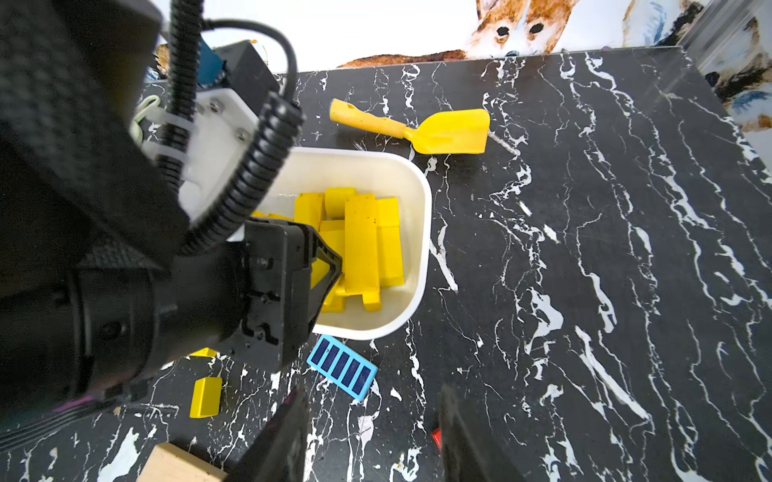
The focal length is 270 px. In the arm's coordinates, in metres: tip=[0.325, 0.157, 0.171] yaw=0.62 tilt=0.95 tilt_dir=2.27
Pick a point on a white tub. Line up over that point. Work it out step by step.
White tub: at (382, 174)
Going straight down, the gripper lands at: (394, 396)
Gap right in the image ~ -0.006 m
Gap up in the image ~ 0.188 m
Image right, in the arm's axes = (cos(yaw), sin(yaw)) = (cos(0.62), sin(0.62)) = (0.814, 0.581)
Image up, in the arm's axes = (-sin(yaw), cos(yaw)) = (-0.581, 0.814)
Move = gap right * image right + gap up * image up = -0.006 * (0.814, 0.581) + 0.188 * (-0.581, 0.814) = (-0.114, 0.150) m
New position = tip + move = (0.325, 0.157) + (-0.114, 0.150) = (0.211, 0.307) m
Distance to move = sqrt((-0.114)**2 + 0.150**2) = 0.188 m
Already lined up (within 0.02 m)? 0.188 >= 0.02, so no
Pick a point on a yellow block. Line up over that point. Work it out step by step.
Yellow block: at (205, 405)
Going straight down, the gripper lands at: (394, 396)
Gap right in the image ~ -0.164 m
Gap up in the image ~ -0.007 m
Image right, in the arm's axes = (cos(yaw), sin(yaw)) = (cos(0.62), sin(0.62)) = (0.814, 0.581)
Image up, in the arm's axes = (-sin(yaw), cos(yaw)) = (-0.581, 0.814)
Move = gap right * image right + gap up * image up = -0.164 * (0.814, 0.581) + (-0.007) * (-0.581, 0.814) = (-0.129, -0.101) m
New position = tip + move = (0.325, 0.157) + (-0.129, -0.101) = (0.196, 0.056) m
Distance to move = sqrt((-0.129)**2 + (-0.101)**2) = 0.164 m
Already lined up (within 0.02 m)? 0.164 >= 0.02, so no
